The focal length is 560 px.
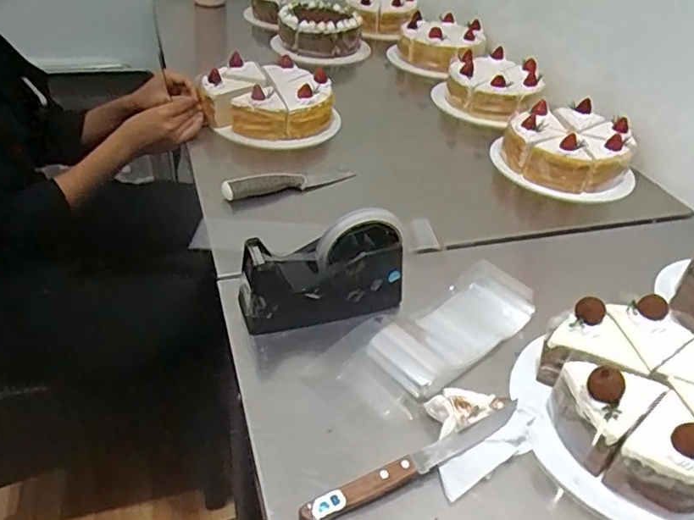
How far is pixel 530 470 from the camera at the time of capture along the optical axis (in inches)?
17.43

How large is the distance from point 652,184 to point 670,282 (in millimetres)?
234

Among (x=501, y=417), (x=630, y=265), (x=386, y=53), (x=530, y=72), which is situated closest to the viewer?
(x=501, y=417)

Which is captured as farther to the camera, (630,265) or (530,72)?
(530,72)

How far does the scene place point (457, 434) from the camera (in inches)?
17.50

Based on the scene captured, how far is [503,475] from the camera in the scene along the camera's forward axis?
436 mm

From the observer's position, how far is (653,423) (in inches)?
16.54

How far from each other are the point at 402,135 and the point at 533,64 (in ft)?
0.835

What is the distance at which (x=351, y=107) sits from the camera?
1139mm

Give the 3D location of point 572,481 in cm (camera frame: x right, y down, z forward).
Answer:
(17.7, 17.4, 43.8)

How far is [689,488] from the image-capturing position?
39.6 centimetres

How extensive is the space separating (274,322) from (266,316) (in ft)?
0.040

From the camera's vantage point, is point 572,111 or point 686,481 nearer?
point 686,481

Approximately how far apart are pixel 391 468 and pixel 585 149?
0.547m

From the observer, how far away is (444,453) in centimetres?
43.4

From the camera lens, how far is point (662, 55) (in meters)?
0.825

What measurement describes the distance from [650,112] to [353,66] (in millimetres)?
550

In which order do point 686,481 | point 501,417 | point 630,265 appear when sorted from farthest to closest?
point 630,265, point 501,417, point 686,481

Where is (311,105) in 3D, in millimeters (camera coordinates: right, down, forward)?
(-52, -225, 811)

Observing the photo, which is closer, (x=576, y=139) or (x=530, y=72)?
(x=576, y=139)

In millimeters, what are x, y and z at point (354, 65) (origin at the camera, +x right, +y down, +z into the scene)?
(15, -392, 1124)

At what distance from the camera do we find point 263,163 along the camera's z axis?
2.683 feet

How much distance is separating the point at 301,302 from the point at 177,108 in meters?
0.411
